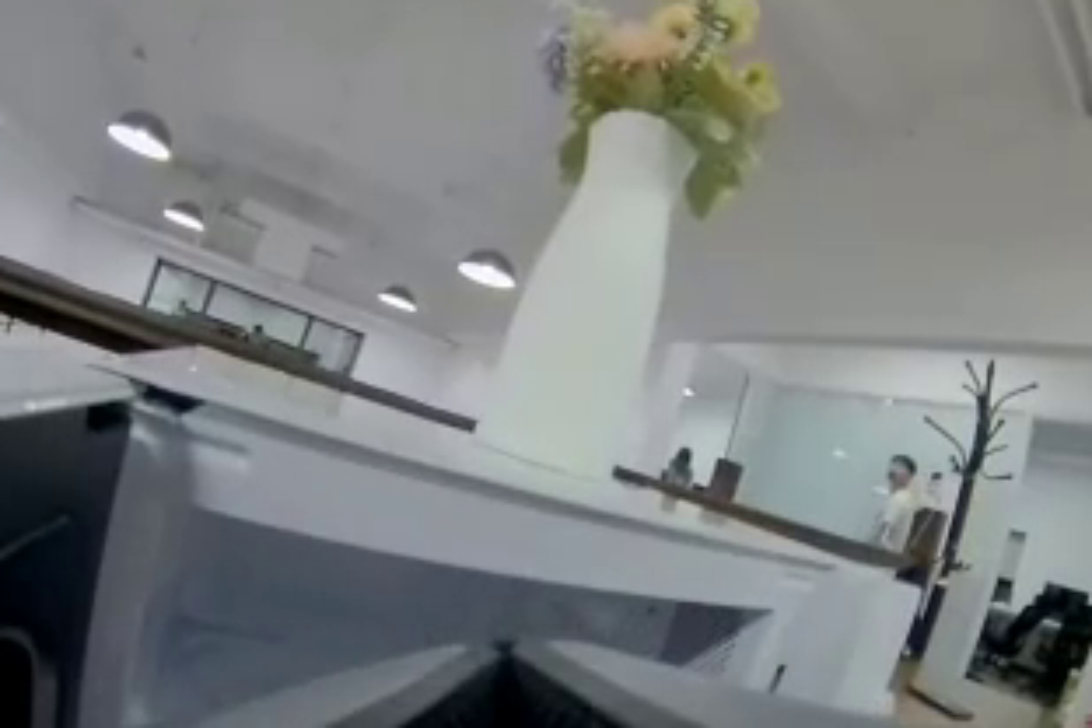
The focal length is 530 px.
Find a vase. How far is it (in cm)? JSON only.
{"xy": [561, 407], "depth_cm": 30.8}
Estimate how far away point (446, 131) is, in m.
4.07
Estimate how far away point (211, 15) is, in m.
3.12
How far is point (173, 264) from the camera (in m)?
5.72
